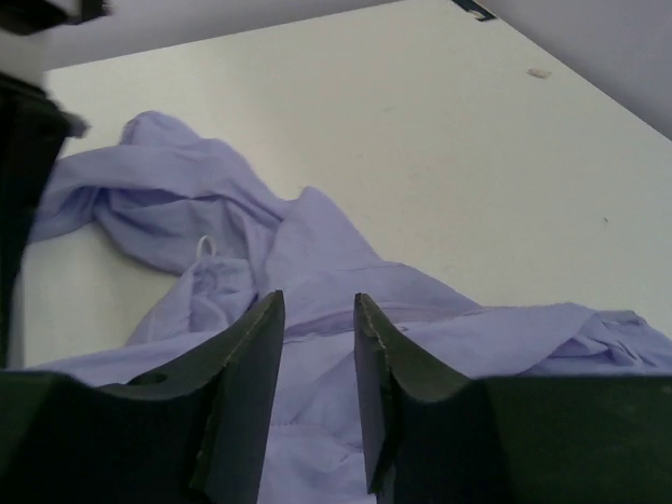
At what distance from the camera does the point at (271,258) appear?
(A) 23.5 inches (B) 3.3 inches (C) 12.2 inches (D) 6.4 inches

C

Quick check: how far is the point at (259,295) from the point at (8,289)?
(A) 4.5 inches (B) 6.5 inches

B

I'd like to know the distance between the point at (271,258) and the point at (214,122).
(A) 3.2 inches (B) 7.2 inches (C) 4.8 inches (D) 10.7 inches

D

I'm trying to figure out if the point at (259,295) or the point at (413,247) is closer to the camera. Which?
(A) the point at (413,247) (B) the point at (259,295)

B

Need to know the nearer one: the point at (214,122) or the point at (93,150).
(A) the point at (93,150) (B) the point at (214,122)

A

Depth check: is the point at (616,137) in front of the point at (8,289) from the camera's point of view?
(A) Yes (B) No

B

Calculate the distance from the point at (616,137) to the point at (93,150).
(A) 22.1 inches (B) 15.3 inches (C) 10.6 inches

A

